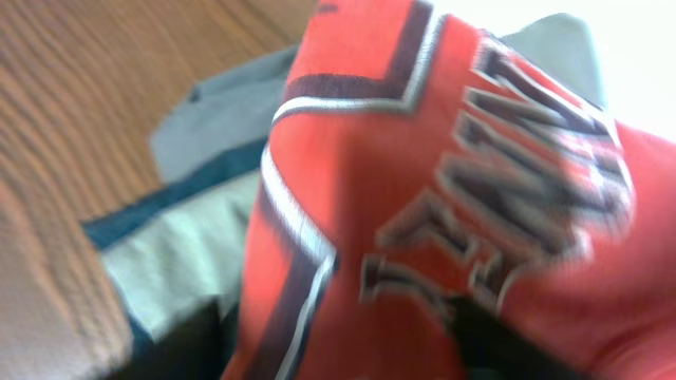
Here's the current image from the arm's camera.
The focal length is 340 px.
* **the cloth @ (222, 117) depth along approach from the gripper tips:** 15.3 centimeters
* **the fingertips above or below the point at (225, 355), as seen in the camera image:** above
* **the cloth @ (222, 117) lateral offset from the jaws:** 7.8 centimeters left
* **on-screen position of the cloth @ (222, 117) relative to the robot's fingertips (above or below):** above
